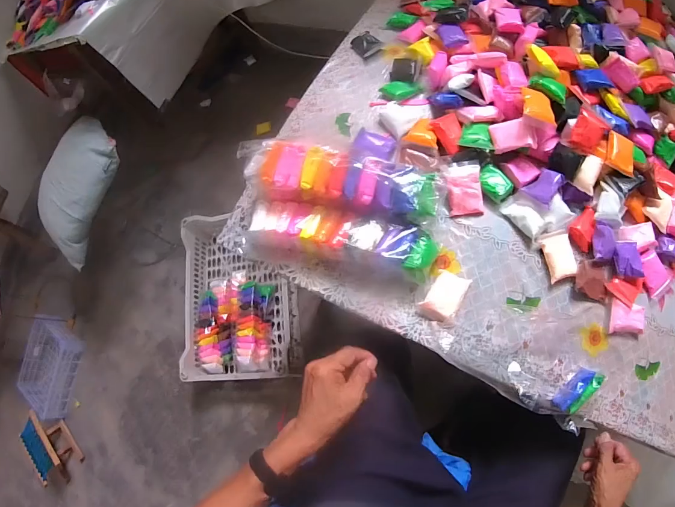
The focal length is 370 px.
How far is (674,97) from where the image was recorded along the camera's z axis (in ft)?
1.236

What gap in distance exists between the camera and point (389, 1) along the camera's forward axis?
665 mm

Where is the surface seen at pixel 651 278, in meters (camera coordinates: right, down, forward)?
(0.464, 0.026, 0.403)

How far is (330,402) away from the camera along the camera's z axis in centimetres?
39.1

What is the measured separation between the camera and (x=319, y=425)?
38.1 centimetres

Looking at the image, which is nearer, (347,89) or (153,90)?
(347,89)

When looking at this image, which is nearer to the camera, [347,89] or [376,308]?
[376,308]

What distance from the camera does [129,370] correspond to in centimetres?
115.9

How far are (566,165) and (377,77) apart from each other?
1.173 feet

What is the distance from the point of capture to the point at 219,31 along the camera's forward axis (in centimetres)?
136.1

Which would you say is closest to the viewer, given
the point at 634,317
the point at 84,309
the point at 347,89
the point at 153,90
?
the point at 634,317

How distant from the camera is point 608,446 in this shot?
1.147 ft

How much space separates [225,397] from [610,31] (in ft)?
4.485

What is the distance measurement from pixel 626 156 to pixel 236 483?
26.65 inches

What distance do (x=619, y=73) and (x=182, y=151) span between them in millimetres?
1529

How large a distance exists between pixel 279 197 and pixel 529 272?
36.8cm

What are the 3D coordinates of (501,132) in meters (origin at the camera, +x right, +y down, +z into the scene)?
(0.227, -0.173, 0.467)

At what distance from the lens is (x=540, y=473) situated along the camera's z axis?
447mm

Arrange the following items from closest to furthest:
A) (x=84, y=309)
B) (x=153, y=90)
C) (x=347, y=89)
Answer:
1. (x=347, y=89)
2. (x=153, y=90)
3. (x=84, y=309)

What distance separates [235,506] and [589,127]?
2.205 ft

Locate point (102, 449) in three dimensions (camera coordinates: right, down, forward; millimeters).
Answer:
(-975, 762, 1125)

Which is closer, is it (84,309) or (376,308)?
(376,308)

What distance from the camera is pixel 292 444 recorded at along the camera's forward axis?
0.374 m
